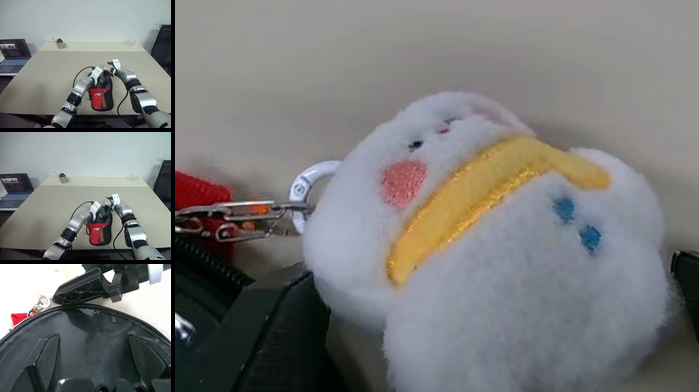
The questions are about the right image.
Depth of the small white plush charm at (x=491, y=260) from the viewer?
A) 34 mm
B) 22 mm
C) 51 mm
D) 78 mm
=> D) 78 mm
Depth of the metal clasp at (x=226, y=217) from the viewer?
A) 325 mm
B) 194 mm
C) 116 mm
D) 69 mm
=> C) 116 mm
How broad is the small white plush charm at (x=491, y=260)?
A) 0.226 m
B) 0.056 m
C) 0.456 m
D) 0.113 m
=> B) 0.056 m
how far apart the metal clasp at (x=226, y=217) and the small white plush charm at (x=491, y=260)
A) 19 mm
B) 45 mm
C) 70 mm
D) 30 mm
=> C) 70 mm
